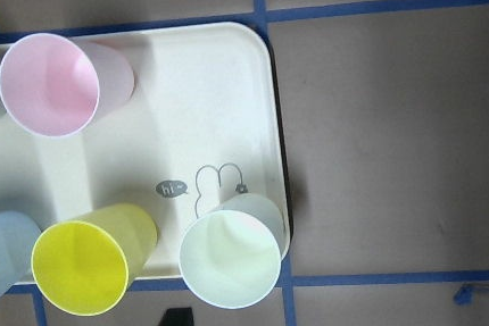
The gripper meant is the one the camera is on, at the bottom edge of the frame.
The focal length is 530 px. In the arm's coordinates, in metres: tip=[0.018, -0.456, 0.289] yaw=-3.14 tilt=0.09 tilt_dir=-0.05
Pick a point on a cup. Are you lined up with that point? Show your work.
Cup: pixel (60, 82)
Going straight down, the gripper lands at: (364, 158)
Error right in the image ≈ -0.251 m
Error up in the image ≈ 0.070 m
Image right, in the arm's axes = (cos(yaw), sin(yaw)) = (cos(-3.14), sin(-3.14)) = (-1.000, -0.002)
Image up, in the arm's axes = (-sin(yaw), cos(yaw)) = (0.002, -1.000)
Move = error right · image right + error up · image up = -0.251 · (-1.000, -0.002) + 0.070 · (0.002, -1.000) = (0.251, -0.069) m
Goal = tip + move = (0.018, -0.456) + (0.251, -0.069) = (0.269, -0.525) m
Distance to move = √(0.251² + (-0.069)²) = 0.260 m
Lined up (within 0.02 m)? 0.260 ≥ 0.02, so no
